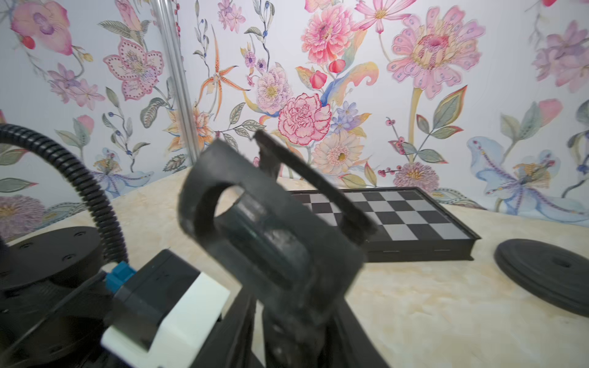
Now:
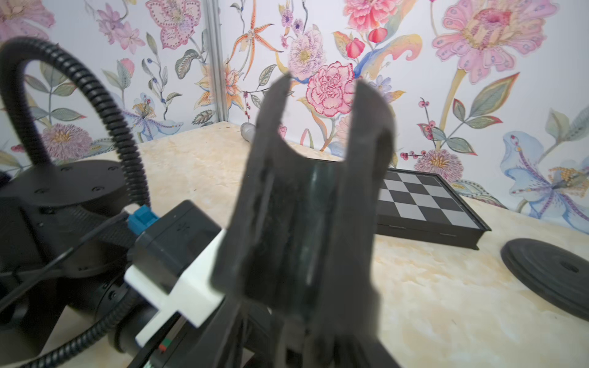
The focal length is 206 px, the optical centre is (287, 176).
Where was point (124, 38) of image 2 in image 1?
[80, 96]
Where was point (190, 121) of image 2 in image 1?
[161, 169]
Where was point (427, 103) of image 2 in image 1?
[393, 121]
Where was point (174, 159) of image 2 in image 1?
[144, 215]
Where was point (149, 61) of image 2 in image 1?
[110, 114]
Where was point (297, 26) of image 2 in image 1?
[261, 65]
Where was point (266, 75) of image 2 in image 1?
[236, 114]
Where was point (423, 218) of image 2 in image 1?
[415, 237]
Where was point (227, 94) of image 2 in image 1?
[198, 136]
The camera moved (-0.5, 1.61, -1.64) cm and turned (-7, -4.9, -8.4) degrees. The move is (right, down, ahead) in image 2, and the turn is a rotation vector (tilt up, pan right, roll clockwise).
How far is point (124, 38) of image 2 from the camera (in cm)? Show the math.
Match in image 1: (80, 96)
Lens distortion: small, but non-square pixels can throw off triangulation
Depth ≈ 51.5 cm
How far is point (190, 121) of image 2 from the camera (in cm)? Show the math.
Match in image 1: (161, 169)
Lens distortion: small
With the camera's turn undone = (161, 169) rotated by (7, 4.9, 8.4) degrees = (186, 128)
Disparity in y = 128 - 121 = 7 px, too small to triangulate
Depth ≈ 70.8 cm
